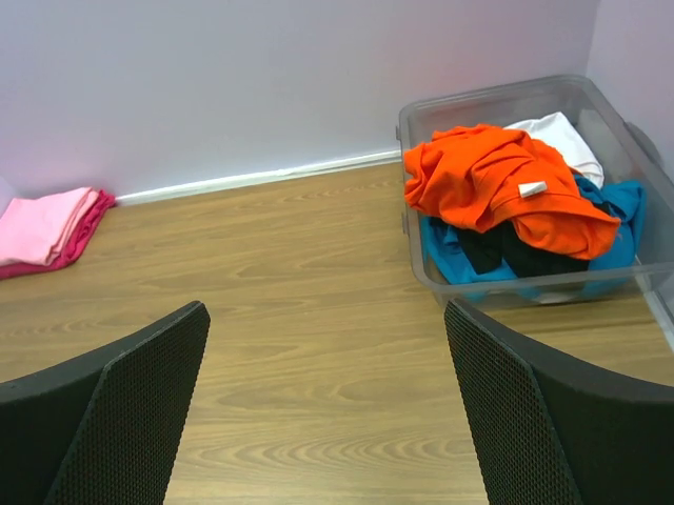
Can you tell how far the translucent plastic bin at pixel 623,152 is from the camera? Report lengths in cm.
approximately 54.9cm
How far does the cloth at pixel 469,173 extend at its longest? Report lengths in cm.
approximately 22.3cm
